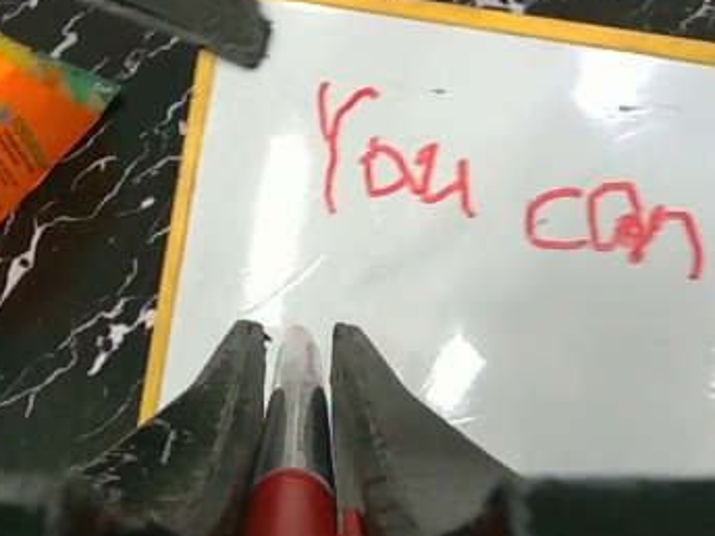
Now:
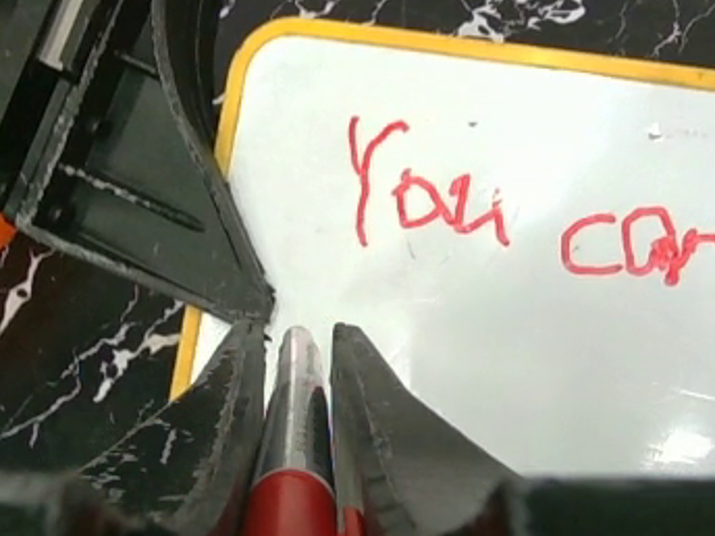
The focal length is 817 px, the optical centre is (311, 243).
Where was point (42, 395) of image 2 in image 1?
[40, 366]
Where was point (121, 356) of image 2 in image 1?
[117, 330]
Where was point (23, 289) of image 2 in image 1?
[26, 259]
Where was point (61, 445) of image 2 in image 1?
[56, 416]
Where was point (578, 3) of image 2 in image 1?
out of view
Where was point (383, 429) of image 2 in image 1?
on the gripper
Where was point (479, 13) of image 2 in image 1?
out of view
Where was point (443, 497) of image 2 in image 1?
on the gripper
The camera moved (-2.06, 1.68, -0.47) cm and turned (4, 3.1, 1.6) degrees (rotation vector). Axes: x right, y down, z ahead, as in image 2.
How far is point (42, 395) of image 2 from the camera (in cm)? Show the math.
Same point in image 1: (40, 366)
Lens distortion: small
With the camera's turn undone = (40, 366) rotated by (-4, -3.1, -1.6) degrees = (-10, 437)
Parallax in x = -10 − 42 = -52 px
Pixels from centre = -10 − 311 = -321 px
Depth = (focal length × move right − pixels from centre × move ahead) / parallax = (817 × (-2.06) − (-321) × (-0.47)) / (-52) = (-1683.02 − 150.87) / (-52) = -1833.89 / (-52) = 35.3 cm
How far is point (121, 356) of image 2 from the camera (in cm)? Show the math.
Same point in image 1: (117, 330)
Lens distortion: small
With the camera's turn undone = (117, 330) rotated by (-4, -3.1, -1.6) degrees = (71, 396)
Parallax in x = 71 − 121 = -50 px
Pixels from centre = 71 − 311 = -240 px
Depth = (focal length × move right − pixels from centre × move ahead) / parallax = (817 × (-2.06) − (-240) × (-0.47)) / (-50) = (-1683.02 − 112.8) / (-50) = -1795.82 / (-50) = 35.9 cm
